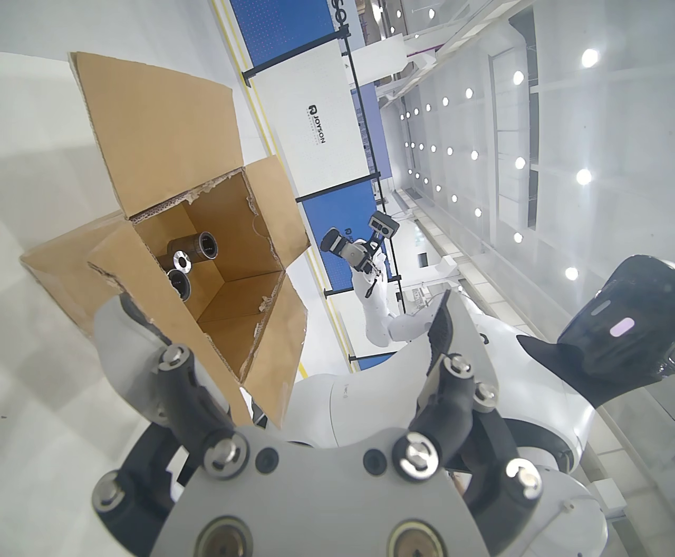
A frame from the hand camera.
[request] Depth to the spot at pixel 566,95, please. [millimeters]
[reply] 3388 millimeters
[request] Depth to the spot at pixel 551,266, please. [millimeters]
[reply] 4457 millimeters
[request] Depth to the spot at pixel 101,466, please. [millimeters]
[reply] 279 millimeters
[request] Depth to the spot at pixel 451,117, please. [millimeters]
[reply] 5846 millimeters
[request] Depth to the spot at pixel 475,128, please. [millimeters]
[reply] 5229 millimeters
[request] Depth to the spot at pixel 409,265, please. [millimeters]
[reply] 6809 millimeters
